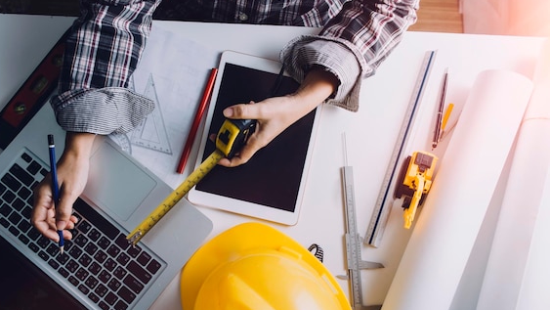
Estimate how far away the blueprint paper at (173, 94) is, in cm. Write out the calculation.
Opposite edges: (184, 35), (152, 171)
True size across the view ≈ 24.5 cm
Size in pixels = √((184 - 152)² + (171 - 35)²) = 140 px
Focal length ≈ 420 px
Depth = focal length × true size / size in pixels = 420 × 24.5 / 140 = 73.5 cm
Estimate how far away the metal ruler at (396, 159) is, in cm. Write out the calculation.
Opposite edges: (434, 50), (370, 246)
True size across the view ≈ 35.2 cm
Size in pixels = √((434 - 370)² + (246 - 50)²) = 206 px
Depth = focal length × true size / size in pixels = 420 × 35.2 / 206 = 71.8 cm
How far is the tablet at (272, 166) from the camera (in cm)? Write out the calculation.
Opposite edges: (275, 60), (241, 214)
True size across the view ≈ 26.7 cm
Size in pixels = √((275 - 241)² + (214 - 60)²) = 158 px
Depth = focal length × true size / size in pixels = 420 × 26.7 / 158 = 71.0 cm
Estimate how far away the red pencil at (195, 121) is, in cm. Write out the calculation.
Opposite edges: (215, 67), (179, 174)
True size across the view ≈ 19.4 cm
Size in pixels = √((215 - 179)² + (174 - 67)²) = 113 px
Depth = focal length × true size / size in pixels = 420 × 19.4 / 113 = 72.1 cm
